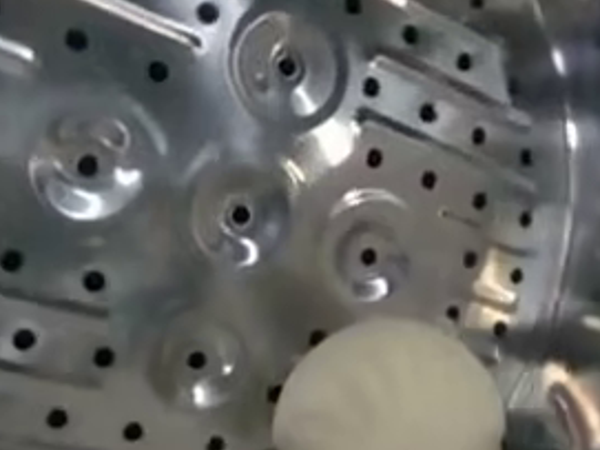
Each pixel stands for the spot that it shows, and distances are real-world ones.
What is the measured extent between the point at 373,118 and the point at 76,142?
3.96 inches

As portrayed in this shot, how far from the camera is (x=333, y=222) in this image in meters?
0.261

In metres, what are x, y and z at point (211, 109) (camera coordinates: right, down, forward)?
(-0.028, -0.037, 0.244)

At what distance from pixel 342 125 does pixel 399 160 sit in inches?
1.02

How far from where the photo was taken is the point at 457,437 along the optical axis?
21.2 centimetres

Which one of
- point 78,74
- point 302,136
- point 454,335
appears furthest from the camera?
point 454,335

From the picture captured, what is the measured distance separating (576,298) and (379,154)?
10.0 cm

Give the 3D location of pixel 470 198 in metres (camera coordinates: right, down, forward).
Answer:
(0.066, -0.010, 0.280)

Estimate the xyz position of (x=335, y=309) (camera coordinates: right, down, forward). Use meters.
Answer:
(0.013, 0.031, 0.264)

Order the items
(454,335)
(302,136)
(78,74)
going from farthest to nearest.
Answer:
1. (454,335)
2. (302,136)
3. (78,74)

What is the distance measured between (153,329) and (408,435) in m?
0.091

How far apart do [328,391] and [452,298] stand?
8.4 centimetres

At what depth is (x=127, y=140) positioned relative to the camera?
236mm

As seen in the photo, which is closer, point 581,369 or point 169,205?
point 169,205

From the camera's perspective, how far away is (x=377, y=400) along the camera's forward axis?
8.52 inches

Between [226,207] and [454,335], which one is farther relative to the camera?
[454,335]

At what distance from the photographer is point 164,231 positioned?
24.2 cm

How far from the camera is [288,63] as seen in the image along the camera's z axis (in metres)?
0.253

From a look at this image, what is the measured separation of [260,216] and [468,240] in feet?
0.277

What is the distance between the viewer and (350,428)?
21.4cm

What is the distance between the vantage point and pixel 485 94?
0.281 metres

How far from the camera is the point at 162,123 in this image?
0.784ft

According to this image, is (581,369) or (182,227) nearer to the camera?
(182,227)
